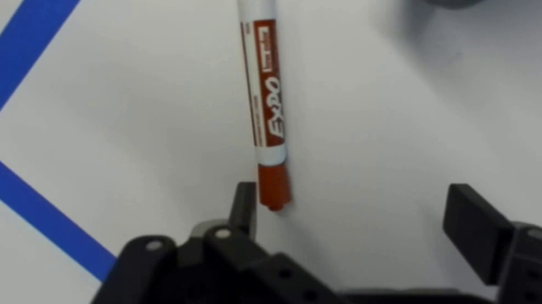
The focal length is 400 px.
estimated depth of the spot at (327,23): 20.3 centimeters
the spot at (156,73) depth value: 22.2 centimeters
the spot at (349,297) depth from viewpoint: 10.0 centimeters
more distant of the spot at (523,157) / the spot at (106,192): the spot at (106,192)
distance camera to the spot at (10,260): 27.2 centimeters
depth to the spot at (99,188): 24.8 centimeters
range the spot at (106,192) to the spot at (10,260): 9.3 centimeters
